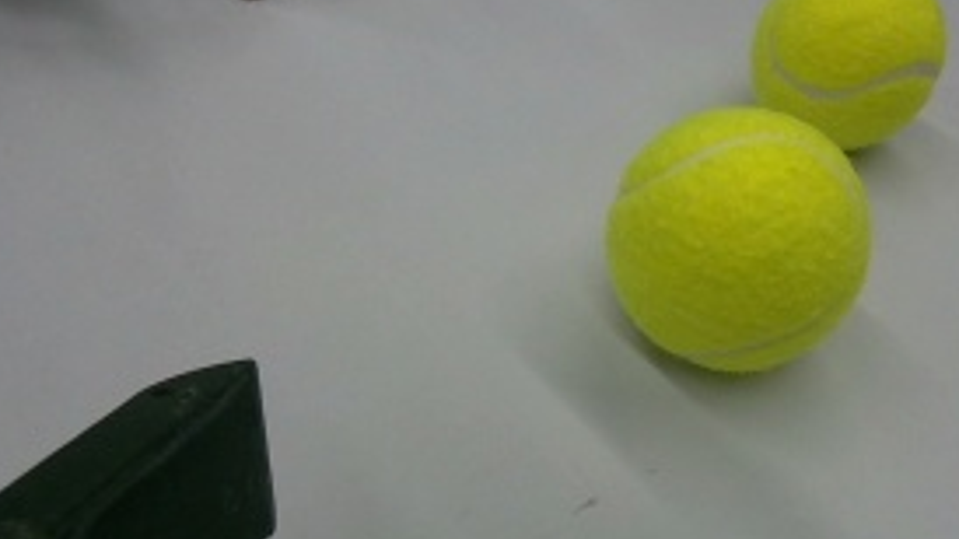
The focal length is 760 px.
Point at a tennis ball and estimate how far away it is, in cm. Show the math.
Pixel: (736, 229)
Opposite edges: (607, 239), (869, 239)
Size in pixels = 869 − 607 = 262 px
Actual size ≈ 6.2 cm
Depth = focal length × actual size / size in pixels = 760 × 6.2 / 262 = 18.0 cm
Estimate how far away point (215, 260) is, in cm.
21.6
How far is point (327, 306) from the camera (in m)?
0.210
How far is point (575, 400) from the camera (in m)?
0.198
